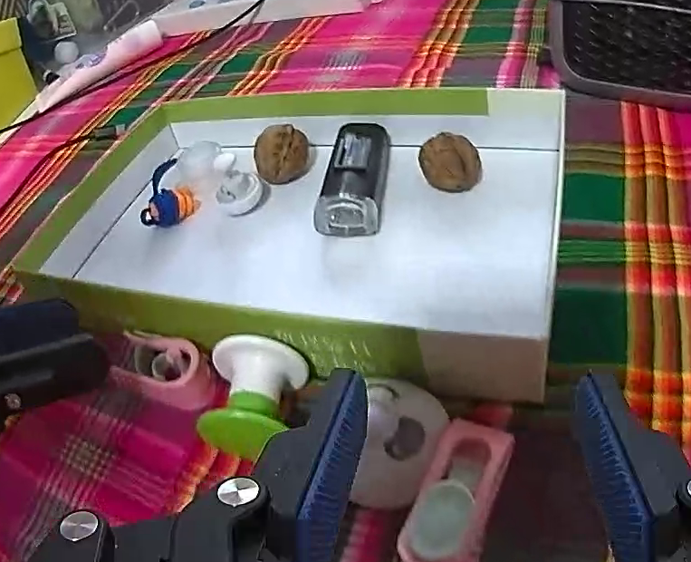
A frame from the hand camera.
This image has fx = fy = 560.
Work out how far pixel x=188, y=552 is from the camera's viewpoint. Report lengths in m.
0.071 metres.

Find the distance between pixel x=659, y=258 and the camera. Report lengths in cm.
It's 19.7 centimetres away.

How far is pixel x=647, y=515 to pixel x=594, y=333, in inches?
Around 5.0 inches, point to point.

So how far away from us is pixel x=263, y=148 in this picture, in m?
Roughly 0.275 metres.

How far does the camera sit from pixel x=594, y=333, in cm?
I'd say 18.3 centimetres.

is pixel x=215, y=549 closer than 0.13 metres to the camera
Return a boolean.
true

